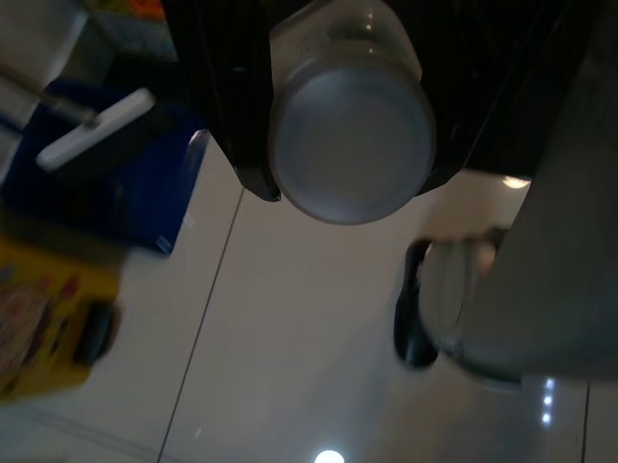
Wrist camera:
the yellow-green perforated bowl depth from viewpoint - no yellow-green perforated bowl visible
